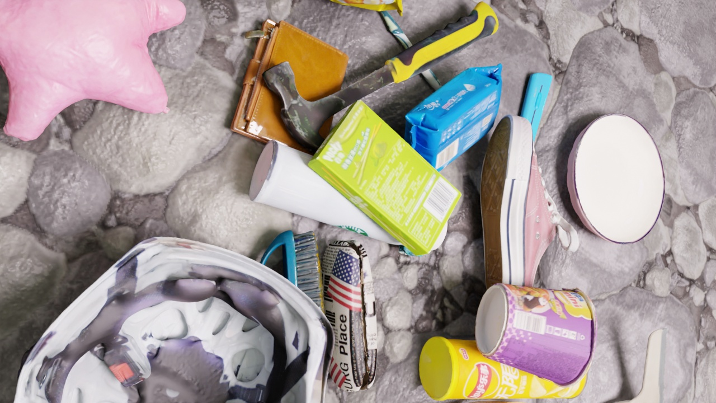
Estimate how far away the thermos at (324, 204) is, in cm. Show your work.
Opposite edges: (249, 196), (400, 243)
Real span across the view ≈ 17.5 cm
Span in pixels = sqrt((400 - 249)^2 + (243 - 196)^2) = 158 px
Focal length ≈ 510 px
Depth = focal length * real span / span in pixels = 510 * 17.5 / 158 = 56.5 cm
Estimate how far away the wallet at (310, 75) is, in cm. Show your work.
Opposite edges: (289, 23), (262, 142)
Real span across the view ≈ 13.3 cm
Span in pixels = sqrt((289 - 262)^2 + (142 - 23)^2) = 122 px
Depth = focal length * real span / span in pixels = 510 * 13.3 / 122 = 55.6 cm
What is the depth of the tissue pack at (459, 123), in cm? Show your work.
Opposite edges: (405, 140), (502, 66)
Real span across the view ≈ 14.6 cm
Span in pixels = sqrt((502 - 405)^2 + (140 - 66)^2) = 122 px
Depth = focal length * real span / span in pixels = 510 * 14.6 / 122 = 61.0 cm
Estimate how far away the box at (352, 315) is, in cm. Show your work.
Opposite edges: (345, 240), (356, 391)
Real span across the view ≈ 16.6 cm
Span in pixels = sqrt((356 - 345)^2 + (391 - 240)^2) = 151 px
Depth = focal length * real span / span in pixels = 510 * 16.6 / 151 = 56.1 cm
